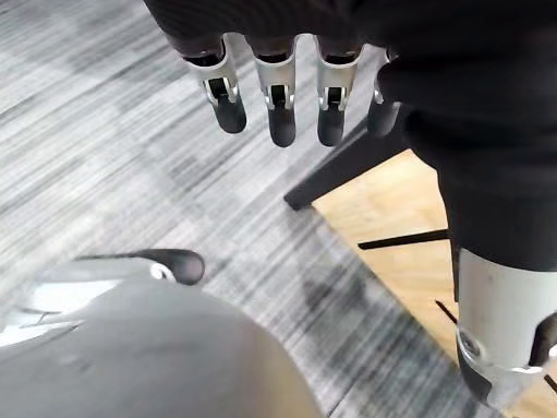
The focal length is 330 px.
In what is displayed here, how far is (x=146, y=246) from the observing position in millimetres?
613

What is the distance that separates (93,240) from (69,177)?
11.9 centimetres

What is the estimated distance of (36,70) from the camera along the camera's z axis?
2.130 feet

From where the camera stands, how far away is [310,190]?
57.2cm

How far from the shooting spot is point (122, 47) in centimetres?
69.3

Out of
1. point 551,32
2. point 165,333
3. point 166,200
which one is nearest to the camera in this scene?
point 551,32

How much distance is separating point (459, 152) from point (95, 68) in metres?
0.759

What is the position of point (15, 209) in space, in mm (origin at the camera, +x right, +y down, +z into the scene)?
(-423, 1, 586)

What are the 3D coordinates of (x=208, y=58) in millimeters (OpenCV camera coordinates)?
(-26, -58, 134)

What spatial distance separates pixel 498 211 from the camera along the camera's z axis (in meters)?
0.066

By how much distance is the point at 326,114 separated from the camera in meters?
0.178

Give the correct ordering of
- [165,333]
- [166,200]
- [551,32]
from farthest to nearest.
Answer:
[166,200]
[165,333]
[551,32]

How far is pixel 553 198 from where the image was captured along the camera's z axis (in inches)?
2.26

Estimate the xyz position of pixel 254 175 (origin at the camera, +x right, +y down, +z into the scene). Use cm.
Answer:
(-4.8, -6.9, 69.5)

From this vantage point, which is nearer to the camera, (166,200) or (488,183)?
(488,183)

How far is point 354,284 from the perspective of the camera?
27.45 inches

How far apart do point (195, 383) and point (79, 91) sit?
26.38 inches

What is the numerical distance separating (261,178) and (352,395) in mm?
485

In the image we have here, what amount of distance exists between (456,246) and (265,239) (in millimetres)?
592

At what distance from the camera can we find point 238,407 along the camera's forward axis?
0.137 m

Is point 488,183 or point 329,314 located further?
point 329,314

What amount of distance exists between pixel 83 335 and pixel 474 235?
0.198 meters

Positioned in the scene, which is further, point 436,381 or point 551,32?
point 436,381
